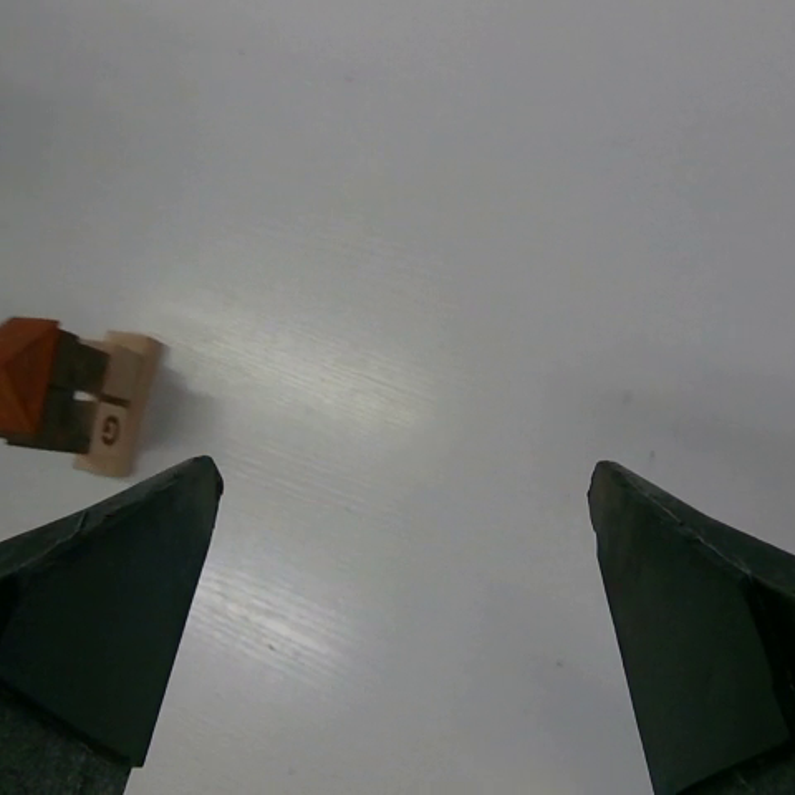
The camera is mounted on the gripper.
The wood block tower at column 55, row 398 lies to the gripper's left.
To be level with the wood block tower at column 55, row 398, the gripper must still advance 13.2 cm.
